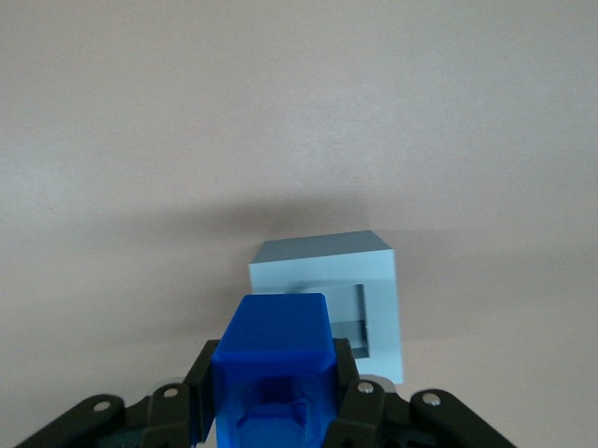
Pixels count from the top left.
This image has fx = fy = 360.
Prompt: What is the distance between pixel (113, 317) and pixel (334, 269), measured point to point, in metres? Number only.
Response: 0.208

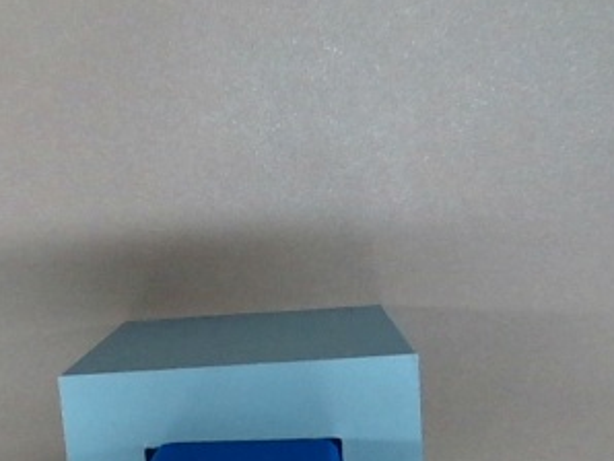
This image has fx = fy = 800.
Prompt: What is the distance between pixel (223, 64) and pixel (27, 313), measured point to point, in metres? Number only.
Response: 0.107

